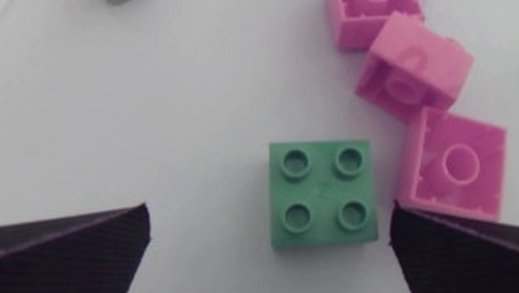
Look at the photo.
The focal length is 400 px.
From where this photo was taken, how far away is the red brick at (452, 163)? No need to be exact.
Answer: 122 mm.
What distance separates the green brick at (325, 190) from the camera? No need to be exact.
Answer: 116 mm.
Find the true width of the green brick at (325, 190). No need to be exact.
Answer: 30 mm.
